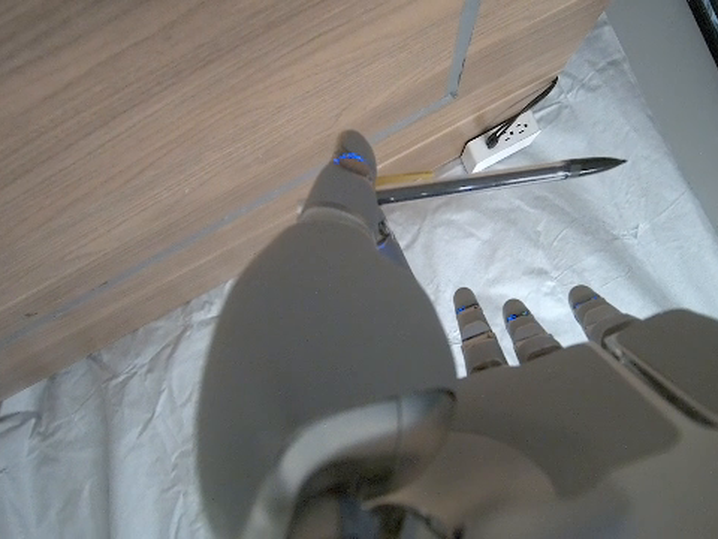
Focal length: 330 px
(1) Compute the depth of the point at (x=244, y=171) in camera coordinates. Report lengths in millimeters.
Solution: Approx. 390 mm.
(2) Estimate the depth separation of the point at (x=497, y=136) relative to the point at (x=105, y=111). Report lengths in millimeters.
Solution: Approx. 347 mm.
(3) What is the depth value of the point at (x=618, y=273) (millimeters)?
Solution: Approx. 608 mm.
(4) Where along the depth axis is the point at (x=171, y=279), counting from the camera (millimeters)?
Solution: Approx. 600 mm.
(5) How far off is the point at (x=208, y=198) from whoever took this picture (millimeters)?
Solution: Approx. 408 mm.
(6) Looking at this photo, what's the depth of the point at (x=579, y=50) (millimeters)?
Solution: Approx. 620 mm.
